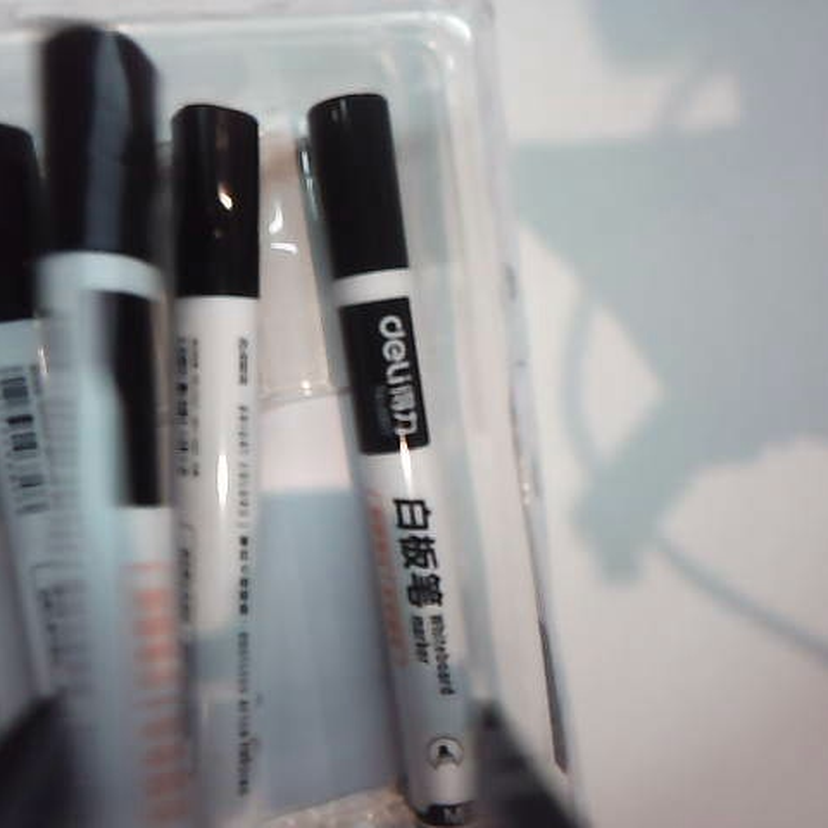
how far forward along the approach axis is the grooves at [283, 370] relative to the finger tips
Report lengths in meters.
Approx. 0.071 m.
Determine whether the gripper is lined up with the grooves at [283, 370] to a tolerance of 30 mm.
Yes.
